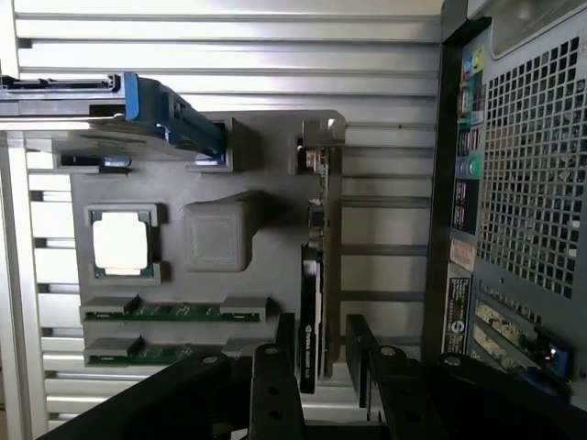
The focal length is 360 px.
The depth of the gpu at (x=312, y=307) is 0.22 metres.
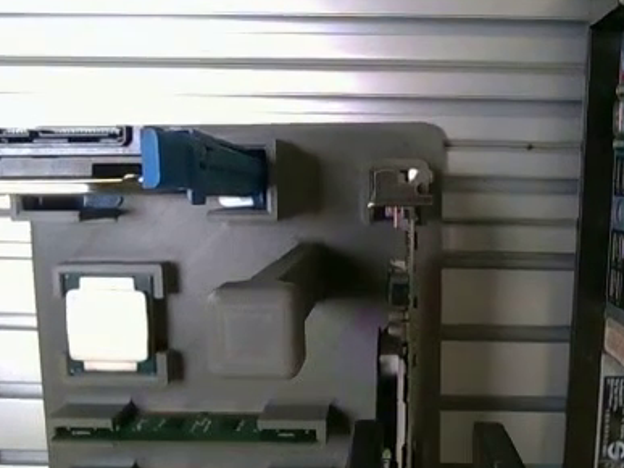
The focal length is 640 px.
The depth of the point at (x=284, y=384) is 0.34 metres.
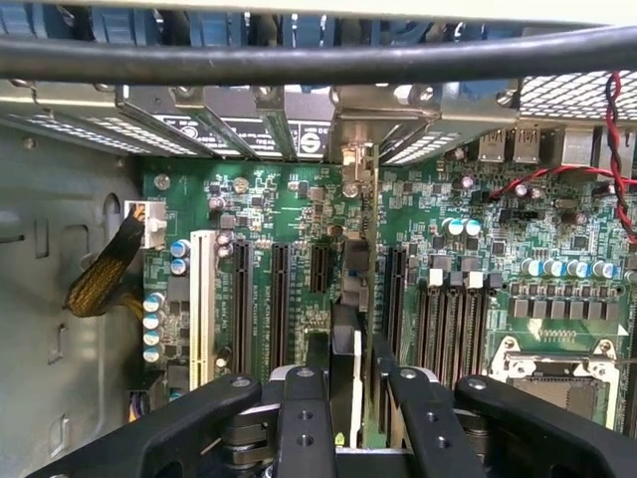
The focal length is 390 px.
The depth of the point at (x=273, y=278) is 0.20 metres.
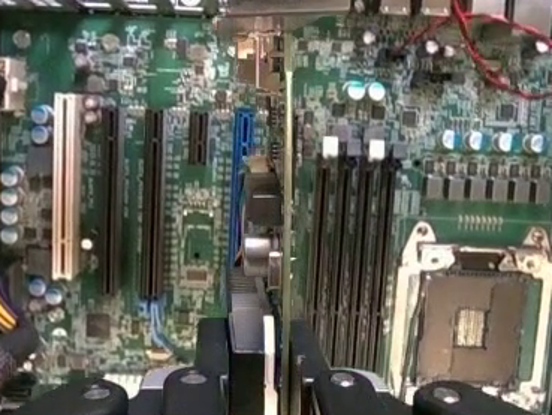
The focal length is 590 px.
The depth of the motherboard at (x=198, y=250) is 0.28 metres.
